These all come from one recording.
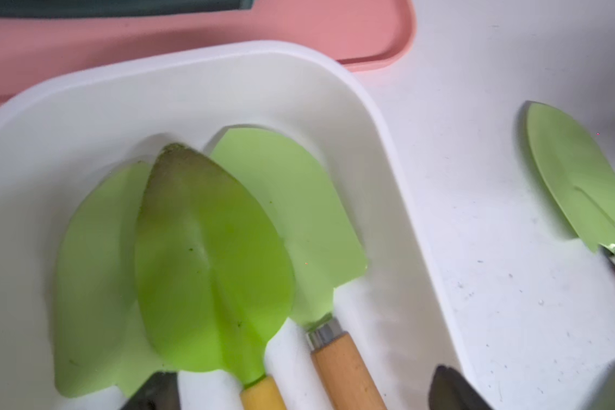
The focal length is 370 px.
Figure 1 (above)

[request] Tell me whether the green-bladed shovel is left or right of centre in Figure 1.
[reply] Right
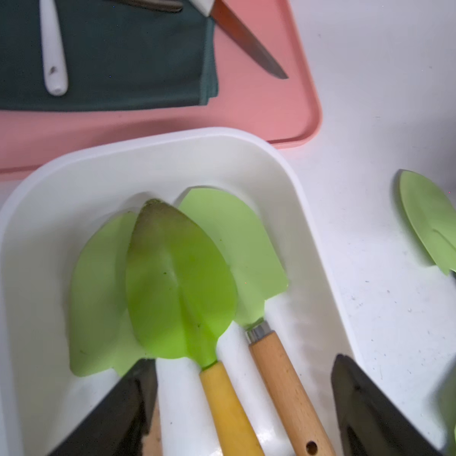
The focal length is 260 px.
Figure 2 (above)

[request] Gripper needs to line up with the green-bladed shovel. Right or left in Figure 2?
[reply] Right
